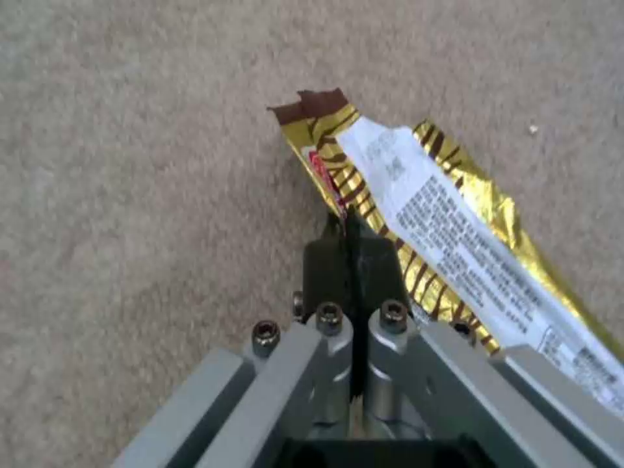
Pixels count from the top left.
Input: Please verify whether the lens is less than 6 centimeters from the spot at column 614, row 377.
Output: no
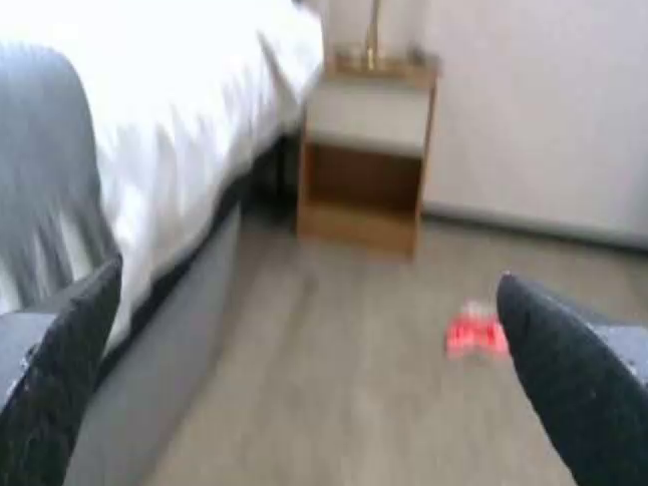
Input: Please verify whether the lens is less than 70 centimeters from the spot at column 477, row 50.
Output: no
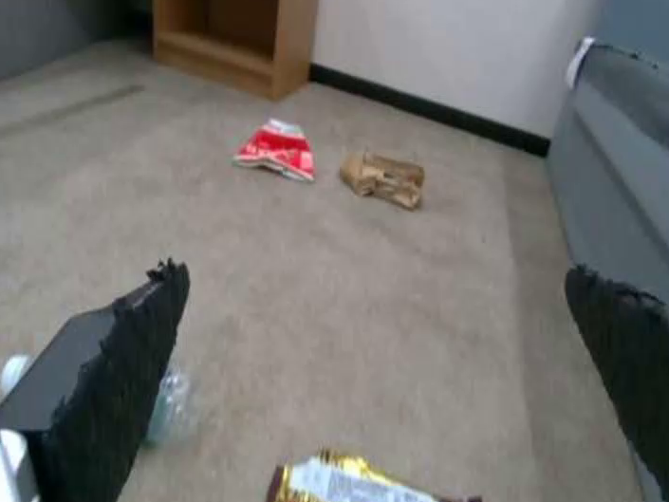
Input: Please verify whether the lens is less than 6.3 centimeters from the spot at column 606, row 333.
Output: no
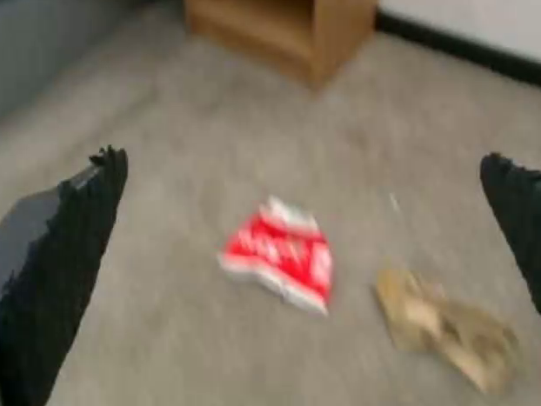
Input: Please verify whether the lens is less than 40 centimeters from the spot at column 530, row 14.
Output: no
